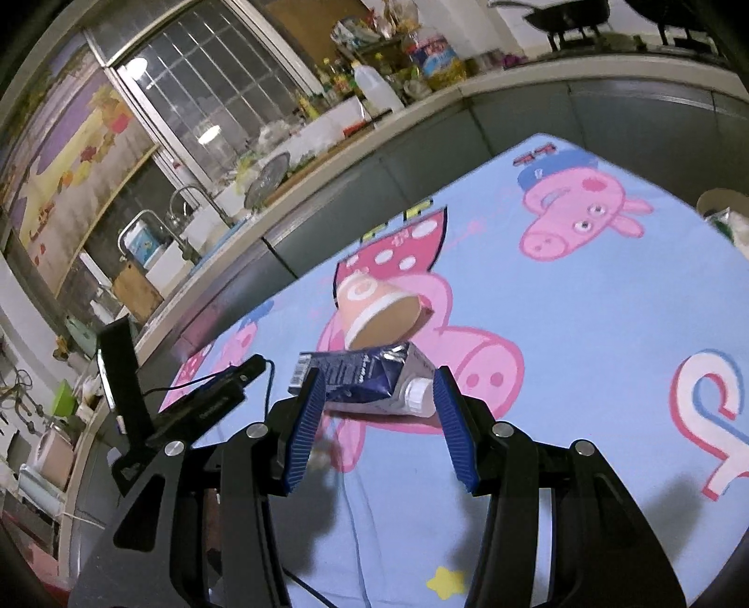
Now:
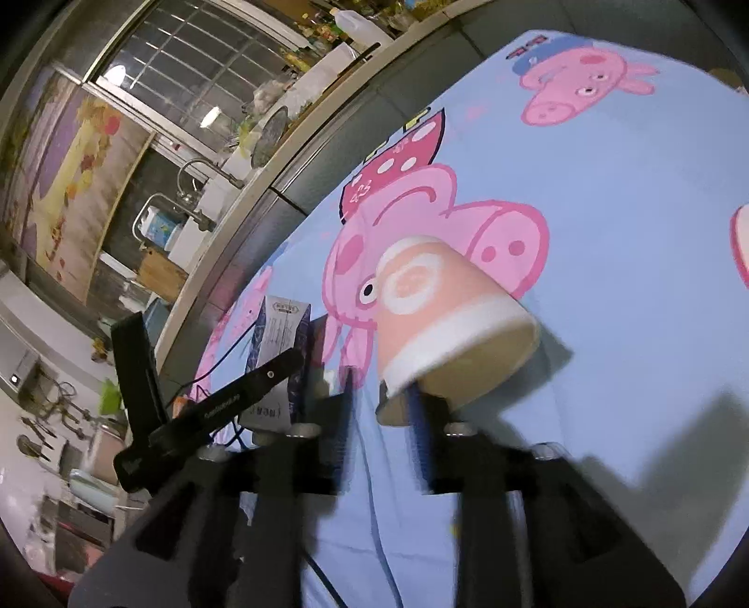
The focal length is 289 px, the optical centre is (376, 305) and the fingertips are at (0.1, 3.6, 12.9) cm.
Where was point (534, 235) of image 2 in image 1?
[512, 371]
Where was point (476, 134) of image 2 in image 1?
[475, 252]
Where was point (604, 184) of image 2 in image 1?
[577, 332]
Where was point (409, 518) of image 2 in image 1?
[394, 570]
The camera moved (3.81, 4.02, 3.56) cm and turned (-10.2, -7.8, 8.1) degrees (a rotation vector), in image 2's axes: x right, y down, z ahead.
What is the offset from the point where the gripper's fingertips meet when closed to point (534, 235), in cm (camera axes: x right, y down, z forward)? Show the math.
Match in image 1: (512, 371)
Lens distortion: too large to triangulate
Estimated depth ~ 14.9 cm
Right of the camera ~ 9.4 cm
Down from the camera ~ -4.1 cm
Offset = (right, down, depth) - fingertips = (9.4, -4.1, 14.9) - (0.1, 3.6, 12.9) = (9.3, -7.7, 2.0) cm
Would the fingertips close on that exact spot? no
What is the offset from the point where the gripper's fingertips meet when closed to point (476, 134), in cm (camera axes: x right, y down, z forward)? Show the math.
Match in image 1: (475, 252)
Lens distortion: too large to triangulate
Estimated depth ~ 23.8 cm
Right of the camera ~ 9.9 cm
Down from the camera ~ -17.0 cm
Offset = (right, down, depth) - fingertips = (9.9, -17.0, 23.8) - (0.1, 3.6, 12.9) = (9.8, -20.6, 10.9) cm
Would the fingertips close on that exact spot? no
